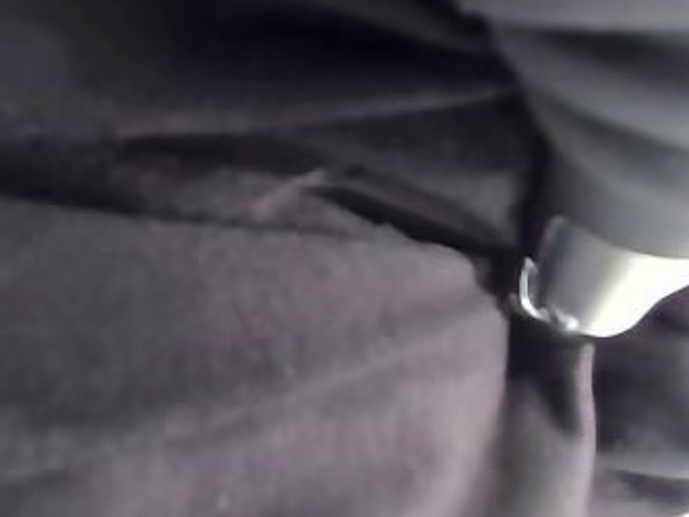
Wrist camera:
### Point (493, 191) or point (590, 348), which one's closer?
point (493, 191)

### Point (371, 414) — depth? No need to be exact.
roughly 8 centimetres

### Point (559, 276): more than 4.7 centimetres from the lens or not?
yes

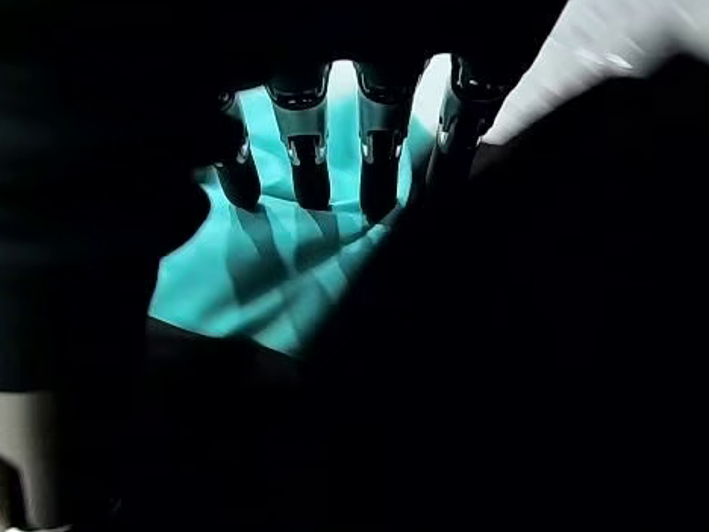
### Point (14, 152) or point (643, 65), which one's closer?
point (14, 152)

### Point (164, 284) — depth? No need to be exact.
roughly 15 centimetres

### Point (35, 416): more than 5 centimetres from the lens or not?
yes

